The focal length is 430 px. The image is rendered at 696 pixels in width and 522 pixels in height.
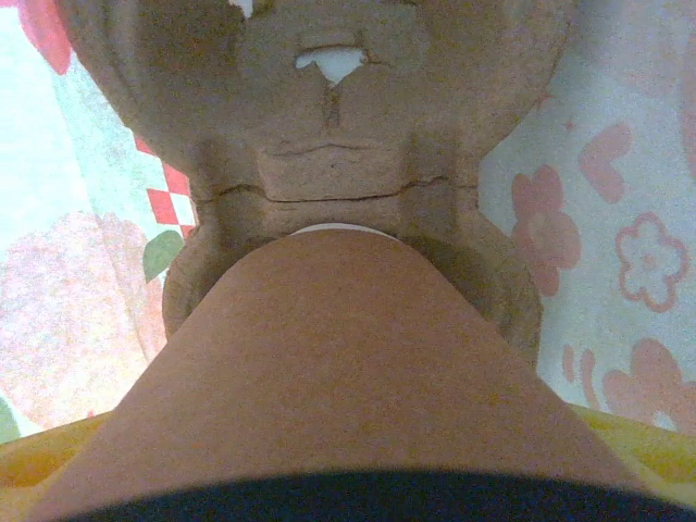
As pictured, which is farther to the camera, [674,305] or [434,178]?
[674,305]

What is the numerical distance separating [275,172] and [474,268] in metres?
0.06

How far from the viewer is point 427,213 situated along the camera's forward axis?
4.82 inches

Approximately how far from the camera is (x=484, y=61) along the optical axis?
113 millimetres

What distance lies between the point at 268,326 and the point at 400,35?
91mm

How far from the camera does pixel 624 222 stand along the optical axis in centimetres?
15.4

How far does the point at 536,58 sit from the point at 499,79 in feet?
0.03

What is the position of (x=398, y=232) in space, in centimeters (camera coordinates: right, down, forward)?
(1.6, -0.9, 12.3)

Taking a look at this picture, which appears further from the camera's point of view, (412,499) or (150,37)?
(150,37)

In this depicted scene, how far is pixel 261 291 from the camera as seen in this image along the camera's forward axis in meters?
0.08

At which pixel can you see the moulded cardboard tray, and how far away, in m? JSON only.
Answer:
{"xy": [327, 143], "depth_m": 0.115}

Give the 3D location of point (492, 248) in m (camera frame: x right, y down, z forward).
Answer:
(0.043, -0.004, 0.123)

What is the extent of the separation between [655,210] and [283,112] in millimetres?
134

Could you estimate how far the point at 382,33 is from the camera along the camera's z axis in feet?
0.39

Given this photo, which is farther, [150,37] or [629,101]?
[629,101]

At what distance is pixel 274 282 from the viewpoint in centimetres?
8.6

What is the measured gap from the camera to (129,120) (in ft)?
0.37

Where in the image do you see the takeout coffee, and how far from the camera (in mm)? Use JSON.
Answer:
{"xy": [348, 371], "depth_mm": 61}

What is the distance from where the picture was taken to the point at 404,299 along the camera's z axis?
0.08 m
